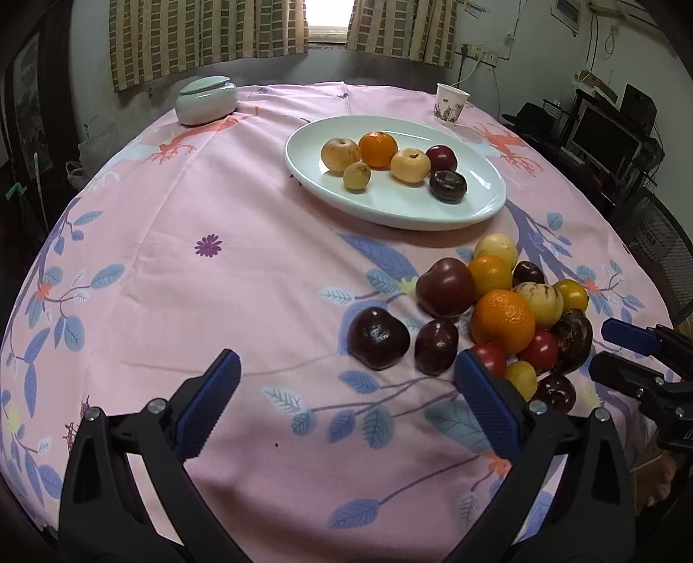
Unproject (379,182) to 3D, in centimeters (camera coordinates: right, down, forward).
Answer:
(3.6, -9.9, 27.2)

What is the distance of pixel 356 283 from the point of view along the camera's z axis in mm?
188

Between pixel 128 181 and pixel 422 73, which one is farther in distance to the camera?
pixel 422 73

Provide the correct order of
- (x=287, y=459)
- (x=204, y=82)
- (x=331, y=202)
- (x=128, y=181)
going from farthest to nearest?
(x=204, y=82), (x=128, y=181), (x=331, y=202), (x=287, y=459)

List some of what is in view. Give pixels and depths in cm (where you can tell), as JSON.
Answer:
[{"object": "small brown kiwi", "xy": [356, 176], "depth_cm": 24.5}, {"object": "dark purple fruit", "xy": [447, 185], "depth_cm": 25.0}, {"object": "white plate", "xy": [481, 204]}, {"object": "red plum", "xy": [441, 158], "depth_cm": 26.9}, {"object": "paper cup", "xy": [451, 104], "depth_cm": 42.9}, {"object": "pale lidded jar", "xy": [207, 101], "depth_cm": 38.0}]

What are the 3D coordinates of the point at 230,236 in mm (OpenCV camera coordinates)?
(-99, -33, 212)

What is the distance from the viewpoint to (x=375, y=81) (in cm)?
96.8

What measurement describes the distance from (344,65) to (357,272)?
115.3cm

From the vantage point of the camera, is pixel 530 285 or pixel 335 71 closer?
pixel 530 285

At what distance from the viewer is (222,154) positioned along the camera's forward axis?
0.312 metres

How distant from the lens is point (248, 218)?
0.228m

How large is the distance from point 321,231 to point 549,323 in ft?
0.629

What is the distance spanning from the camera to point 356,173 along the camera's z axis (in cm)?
24.4

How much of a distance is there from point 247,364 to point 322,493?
8.6 centimetres

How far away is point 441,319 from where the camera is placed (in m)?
0.150

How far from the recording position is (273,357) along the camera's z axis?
149 mm

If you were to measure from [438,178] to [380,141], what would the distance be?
0.077 m

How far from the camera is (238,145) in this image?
1.089ft
